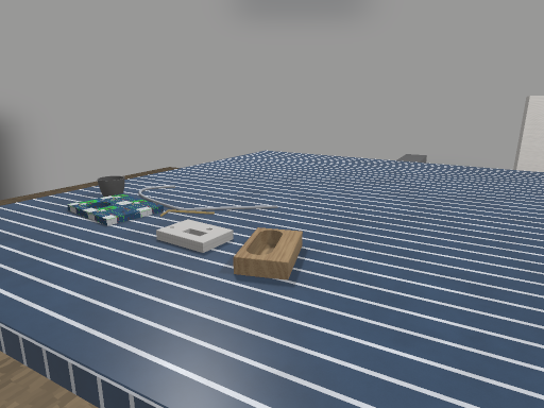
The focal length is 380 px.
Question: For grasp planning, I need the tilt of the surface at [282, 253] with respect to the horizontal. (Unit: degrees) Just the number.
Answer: 0

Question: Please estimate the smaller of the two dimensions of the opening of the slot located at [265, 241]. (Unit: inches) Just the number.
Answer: 1.1

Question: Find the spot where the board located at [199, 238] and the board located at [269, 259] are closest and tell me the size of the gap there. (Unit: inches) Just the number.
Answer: 1.3

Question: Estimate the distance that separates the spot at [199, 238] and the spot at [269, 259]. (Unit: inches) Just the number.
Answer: 4.5

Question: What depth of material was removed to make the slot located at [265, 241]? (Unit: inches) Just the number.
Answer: 0.7

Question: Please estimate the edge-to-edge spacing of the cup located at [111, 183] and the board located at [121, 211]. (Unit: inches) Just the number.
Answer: 0.3

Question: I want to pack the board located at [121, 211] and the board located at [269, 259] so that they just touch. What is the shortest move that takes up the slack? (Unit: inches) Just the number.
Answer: 8.0

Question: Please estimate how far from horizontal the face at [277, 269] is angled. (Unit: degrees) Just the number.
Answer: 90

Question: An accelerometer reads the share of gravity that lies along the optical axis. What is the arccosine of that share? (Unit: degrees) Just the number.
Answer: 75

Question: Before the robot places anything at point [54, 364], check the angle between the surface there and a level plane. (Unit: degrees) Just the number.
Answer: 90

